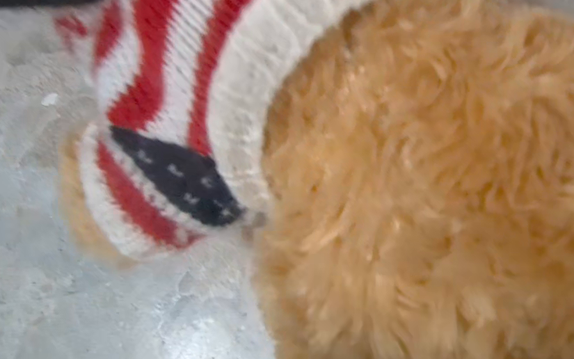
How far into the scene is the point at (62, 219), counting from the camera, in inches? 10.0 in.
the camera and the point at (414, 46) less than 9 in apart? Yes.
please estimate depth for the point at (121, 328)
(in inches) 9.0 in.
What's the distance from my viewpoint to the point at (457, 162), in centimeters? 8.7 cm.
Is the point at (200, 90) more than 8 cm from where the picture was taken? Yes.
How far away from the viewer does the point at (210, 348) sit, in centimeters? 21.2 cm.
